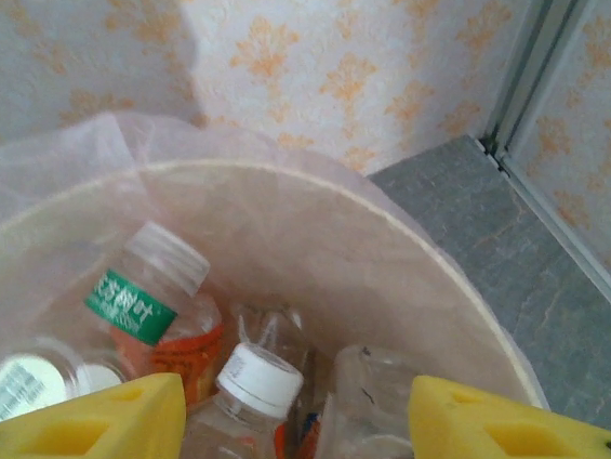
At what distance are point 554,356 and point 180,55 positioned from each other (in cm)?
43.0

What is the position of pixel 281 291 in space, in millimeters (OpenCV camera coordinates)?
(-15, 40, 269)

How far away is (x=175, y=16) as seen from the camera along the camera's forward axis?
287mm

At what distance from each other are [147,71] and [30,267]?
0.18 m

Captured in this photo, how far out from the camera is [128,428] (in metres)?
0.07

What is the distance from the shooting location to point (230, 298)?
27.2 centimetres

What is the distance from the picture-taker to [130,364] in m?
0.20

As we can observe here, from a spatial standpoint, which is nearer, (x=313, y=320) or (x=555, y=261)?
(x=313, y=320)

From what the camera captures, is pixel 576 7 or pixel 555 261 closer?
pixel 576 7

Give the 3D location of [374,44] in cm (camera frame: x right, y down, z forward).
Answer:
(6.1, -16.3, 37.7)

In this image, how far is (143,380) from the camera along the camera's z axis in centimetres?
8.4

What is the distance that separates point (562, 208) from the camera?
51.7cm

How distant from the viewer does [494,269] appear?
0.46 metres

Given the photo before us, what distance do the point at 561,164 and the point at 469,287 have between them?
432mm

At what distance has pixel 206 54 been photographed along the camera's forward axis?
319mm

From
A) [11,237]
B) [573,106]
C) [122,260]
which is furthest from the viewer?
[573,106]

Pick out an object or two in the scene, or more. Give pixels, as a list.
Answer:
- white-cap bottle (257, 380)

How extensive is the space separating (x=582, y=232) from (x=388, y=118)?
27.0 cm
